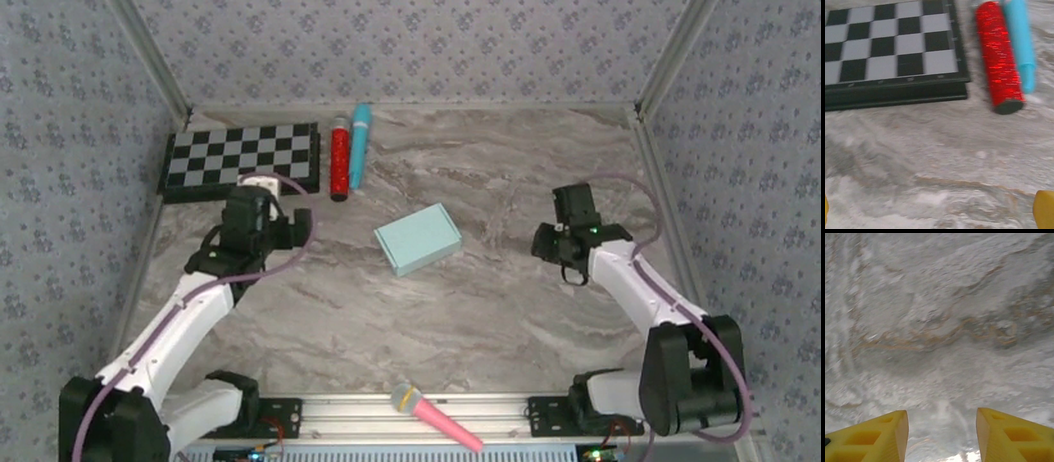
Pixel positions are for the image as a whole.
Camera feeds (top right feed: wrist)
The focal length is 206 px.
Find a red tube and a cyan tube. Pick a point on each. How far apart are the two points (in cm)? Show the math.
Red tube: at (998, 57), depth ≈ 28.5 cm
Cyan tube: at (1018, 39), depth ≈ 30.4 cm
Offset in the image plane ≈ 5.0 cm
Depth offset = 30.4 - 28.5 = 1.9 cm
Distance = sqrt(offset in the image plane^2 + depth offset^2) = sqrt(5.0^2 + 1.9^2) = 5.3 cm
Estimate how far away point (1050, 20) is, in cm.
35.9
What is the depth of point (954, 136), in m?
0.276
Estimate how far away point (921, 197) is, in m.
0.245
